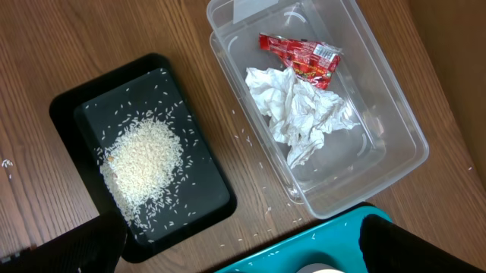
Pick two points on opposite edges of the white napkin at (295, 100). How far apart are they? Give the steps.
Real size ≈ 14.2 cm
Opposite edges: (276, 69), (323, 144)
Size in pixels = √((323 − 276)² + (144 − 69)²) = 89 px
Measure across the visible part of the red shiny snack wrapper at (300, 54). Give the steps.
Real size ≈ 13.2 cm
Opposite edges: (260, 35), (334, 71)
Size in pixels = √((334 − 260)² + (71 − 35)²) = 82 px
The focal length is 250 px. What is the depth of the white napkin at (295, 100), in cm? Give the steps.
Depth = focal length × real size ÷ size in pixels = 250 × 14.2 ÷ 89 = 39.9 cm
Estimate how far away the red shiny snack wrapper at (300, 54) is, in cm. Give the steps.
Depth = focal length × real size ÷ size in pixels = 250 × 13.2 ÷ 82 = 40.2 cm
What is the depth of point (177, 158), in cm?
39.9
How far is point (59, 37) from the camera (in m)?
0.391
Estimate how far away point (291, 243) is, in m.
0.411
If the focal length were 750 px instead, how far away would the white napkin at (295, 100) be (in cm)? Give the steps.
Depth = focal length × real size ÷ size in pixels = 750 × 14.2 ÷ 89 = 119.7 cm
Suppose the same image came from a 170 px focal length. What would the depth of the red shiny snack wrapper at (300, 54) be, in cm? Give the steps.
Depth = focal length × real size ÷ size in pixels = 170 × 13.2 ÷ 82 = 27.4 cm
